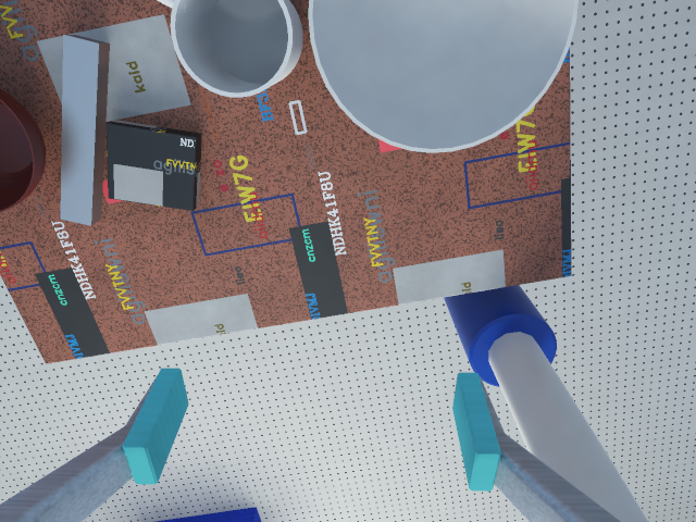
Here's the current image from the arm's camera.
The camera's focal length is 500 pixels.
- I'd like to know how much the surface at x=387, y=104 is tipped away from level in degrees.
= 49
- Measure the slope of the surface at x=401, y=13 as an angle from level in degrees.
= 0
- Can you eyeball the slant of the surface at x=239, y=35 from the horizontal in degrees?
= 0
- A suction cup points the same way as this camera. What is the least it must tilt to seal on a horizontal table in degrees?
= 23
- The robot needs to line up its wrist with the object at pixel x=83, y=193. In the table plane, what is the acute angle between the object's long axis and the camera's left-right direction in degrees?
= 76
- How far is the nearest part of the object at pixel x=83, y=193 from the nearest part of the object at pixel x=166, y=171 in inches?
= 0.3
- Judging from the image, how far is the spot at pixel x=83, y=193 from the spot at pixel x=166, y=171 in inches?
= 3.1
